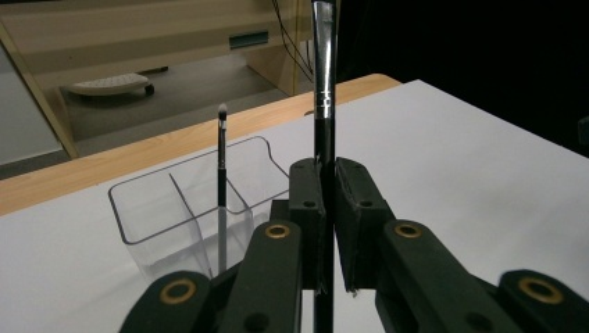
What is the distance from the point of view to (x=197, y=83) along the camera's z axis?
6.156 ft

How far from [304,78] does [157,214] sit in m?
1.76

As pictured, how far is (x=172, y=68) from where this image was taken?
2.02 m

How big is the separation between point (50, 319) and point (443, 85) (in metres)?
1.50

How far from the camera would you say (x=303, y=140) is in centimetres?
44.3

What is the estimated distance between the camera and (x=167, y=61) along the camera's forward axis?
131.5cm

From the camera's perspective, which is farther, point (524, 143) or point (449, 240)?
point (524, 143)

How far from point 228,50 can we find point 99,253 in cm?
133.1

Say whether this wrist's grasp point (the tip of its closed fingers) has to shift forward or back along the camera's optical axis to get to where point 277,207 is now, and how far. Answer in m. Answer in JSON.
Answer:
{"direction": "back", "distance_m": 0.022}

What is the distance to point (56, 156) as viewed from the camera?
1242 mm

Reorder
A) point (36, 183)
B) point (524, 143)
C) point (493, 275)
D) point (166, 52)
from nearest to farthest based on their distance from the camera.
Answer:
point (493, 275) < point (36, 183) < point (524, 143) < point (166, 52)

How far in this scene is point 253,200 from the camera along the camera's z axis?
300 millimetres

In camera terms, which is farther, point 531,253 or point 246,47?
point 246,47

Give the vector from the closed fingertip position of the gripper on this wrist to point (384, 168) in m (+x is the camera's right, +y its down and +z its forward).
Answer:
(0.109, -0.004, 0.288)

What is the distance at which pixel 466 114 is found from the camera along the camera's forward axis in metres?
0.52

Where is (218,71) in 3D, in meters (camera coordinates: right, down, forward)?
(-0.515, -0.642, 2.032)

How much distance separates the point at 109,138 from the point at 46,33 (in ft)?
1.65

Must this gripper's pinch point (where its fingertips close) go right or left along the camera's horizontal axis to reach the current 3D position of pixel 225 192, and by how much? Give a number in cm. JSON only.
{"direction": "left", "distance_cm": 6.8}

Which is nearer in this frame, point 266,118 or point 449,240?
point 449,240

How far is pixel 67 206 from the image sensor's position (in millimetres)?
329

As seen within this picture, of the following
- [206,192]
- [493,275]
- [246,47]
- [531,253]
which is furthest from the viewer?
[246,47]

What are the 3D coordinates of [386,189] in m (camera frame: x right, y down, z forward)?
(0.113, 0.029, 0.372)

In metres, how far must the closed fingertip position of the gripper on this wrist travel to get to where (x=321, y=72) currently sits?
0.04

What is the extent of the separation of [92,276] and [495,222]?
0.42m

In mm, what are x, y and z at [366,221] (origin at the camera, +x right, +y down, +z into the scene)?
(18, 14, 77)

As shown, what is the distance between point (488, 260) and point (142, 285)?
331 millimetres

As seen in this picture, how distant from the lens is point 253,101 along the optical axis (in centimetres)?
172.7
